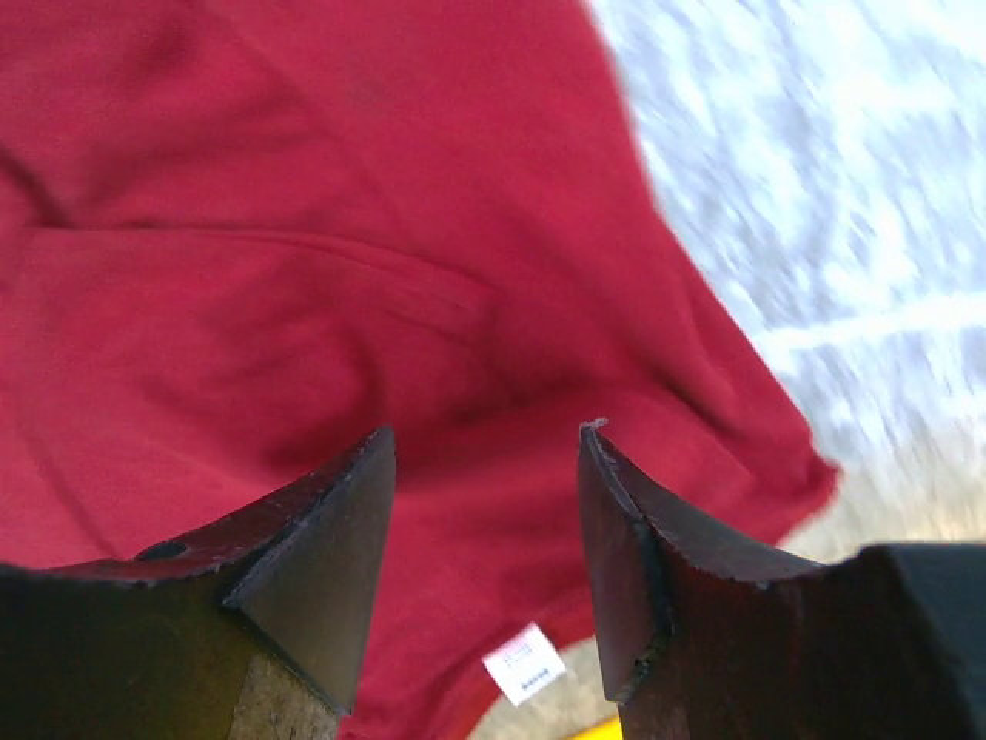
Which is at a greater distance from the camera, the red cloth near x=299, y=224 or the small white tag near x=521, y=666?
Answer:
The small white tag
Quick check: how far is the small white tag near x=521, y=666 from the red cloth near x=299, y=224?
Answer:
182 millimetres
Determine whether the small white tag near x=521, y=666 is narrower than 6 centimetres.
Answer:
Yes
